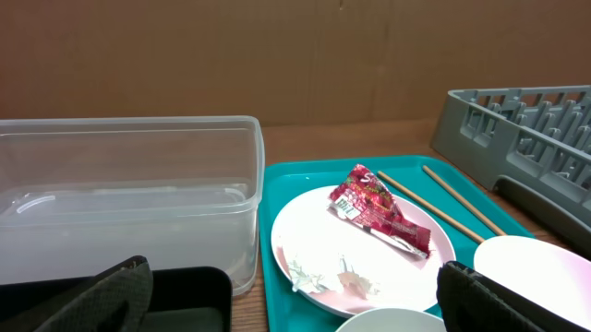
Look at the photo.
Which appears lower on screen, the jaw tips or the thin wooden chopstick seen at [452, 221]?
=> The jaw tips.
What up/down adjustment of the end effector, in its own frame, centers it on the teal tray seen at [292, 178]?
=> 13.8 cm down.
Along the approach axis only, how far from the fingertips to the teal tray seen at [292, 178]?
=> 31.9 cm.
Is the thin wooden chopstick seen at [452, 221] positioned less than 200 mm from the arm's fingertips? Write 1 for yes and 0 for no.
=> 0
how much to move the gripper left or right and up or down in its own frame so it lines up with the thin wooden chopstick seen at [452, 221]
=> 19.0 cm right; 14.7 cm down.
